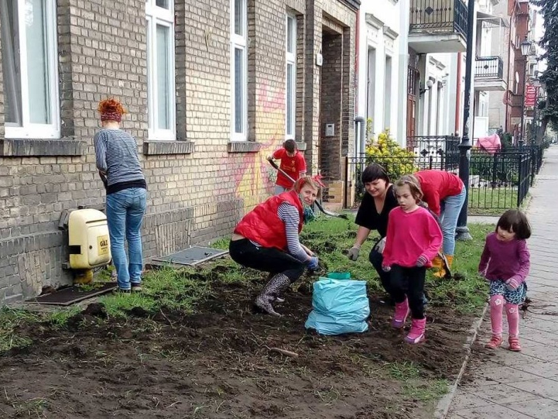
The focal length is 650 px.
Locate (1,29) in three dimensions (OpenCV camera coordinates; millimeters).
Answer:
(-2530, -1648, 5846)

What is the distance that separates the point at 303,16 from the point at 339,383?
32.7 feet

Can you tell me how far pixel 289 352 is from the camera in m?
4.68

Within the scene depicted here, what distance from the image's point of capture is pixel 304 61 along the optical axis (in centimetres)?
1299

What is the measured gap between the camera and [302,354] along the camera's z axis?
187 inches

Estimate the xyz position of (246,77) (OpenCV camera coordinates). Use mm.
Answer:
(-540, -2179, 10815)

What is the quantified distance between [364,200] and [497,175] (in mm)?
15422

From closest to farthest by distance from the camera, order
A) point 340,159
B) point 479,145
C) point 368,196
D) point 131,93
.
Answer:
point 368,196 → point 131,93 → point 340,159 → point 479,145

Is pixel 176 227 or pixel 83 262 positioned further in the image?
pixel 176 227

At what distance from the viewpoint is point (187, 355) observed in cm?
456

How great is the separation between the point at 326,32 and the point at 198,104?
689 centimetres

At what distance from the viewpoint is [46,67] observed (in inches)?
250

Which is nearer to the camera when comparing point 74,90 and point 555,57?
point 74,90

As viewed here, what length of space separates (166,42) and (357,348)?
519 cm

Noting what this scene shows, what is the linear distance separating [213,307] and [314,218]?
630cm

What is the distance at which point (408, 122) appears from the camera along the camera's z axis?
23.1 metres

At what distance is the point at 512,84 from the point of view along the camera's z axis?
6140 cm

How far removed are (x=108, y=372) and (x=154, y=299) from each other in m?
1.97

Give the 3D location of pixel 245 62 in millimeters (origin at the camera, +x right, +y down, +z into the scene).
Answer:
(-550, -2426, 10775)

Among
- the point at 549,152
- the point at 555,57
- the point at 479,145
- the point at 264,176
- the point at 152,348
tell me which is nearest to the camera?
the point at 152,348

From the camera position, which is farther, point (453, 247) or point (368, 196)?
point (453, 247)

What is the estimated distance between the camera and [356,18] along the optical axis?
16026 millimetres

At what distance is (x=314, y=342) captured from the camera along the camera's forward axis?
16.4 ft
